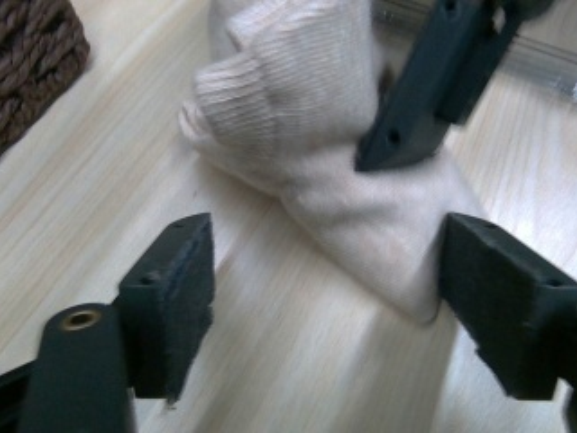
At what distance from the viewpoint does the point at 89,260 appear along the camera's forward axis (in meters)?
0.112

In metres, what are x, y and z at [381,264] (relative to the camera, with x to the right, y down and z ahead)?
(0.024, 0.012, 0.101)

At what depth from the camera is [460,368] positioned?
0.098m

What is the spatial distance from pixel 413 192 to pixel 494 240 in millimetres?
25

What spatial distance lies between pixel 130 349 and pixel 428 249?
66 mm

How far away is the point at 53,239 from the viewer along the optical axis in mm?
115

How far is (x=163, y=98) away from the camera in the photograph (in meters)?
0.138

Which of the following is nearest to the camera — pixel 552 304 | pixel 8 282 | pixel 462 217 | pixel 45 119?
pixel 552 304

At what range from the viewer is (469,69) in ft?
0.291

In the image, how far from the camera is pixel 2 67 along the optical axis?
114 millimetres

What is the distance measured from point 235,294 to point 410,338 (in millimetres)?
48

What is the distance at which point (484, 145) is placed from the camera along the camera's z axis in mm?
128

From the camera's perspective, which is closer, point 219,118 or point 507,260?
point 507,260

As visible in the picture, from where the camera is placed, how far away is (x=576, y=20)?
0.151 m

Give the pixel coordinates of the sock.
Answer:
[318,127]

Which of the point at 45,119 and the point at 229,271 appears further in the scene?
the point at 45,119

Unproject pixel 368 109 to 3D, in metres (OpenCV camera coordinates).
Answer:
(0.019, -0.025, 0.092)

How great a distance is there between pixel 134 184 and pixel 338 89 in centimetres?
7.2
